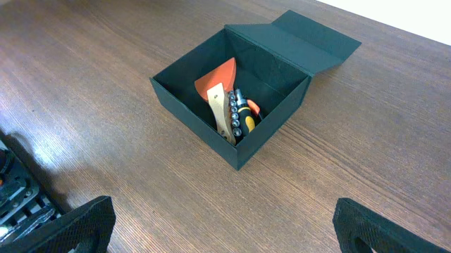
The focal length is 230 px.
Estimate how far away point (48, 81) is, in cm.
50.7
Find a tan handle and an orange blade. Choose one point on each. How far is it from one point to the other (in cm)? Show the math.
Tan handle: pixel (218, 98), depth ≈ 40.7 cm
Orange blade: pixel (221, 74), depth ≈ 43.5 cm
Offset in the image plane ≈ 4.9 cm
Depth offset = 43.5 - 40.7 = 2.8 cm
Distance = sqrt(offset in the image plane^2 + depth offset^2) = sqrt(4.9^2 + 2.8^2) = 5.6 cm
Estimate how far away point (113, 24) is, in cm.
60.3
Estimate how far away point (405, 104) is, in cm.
43.0
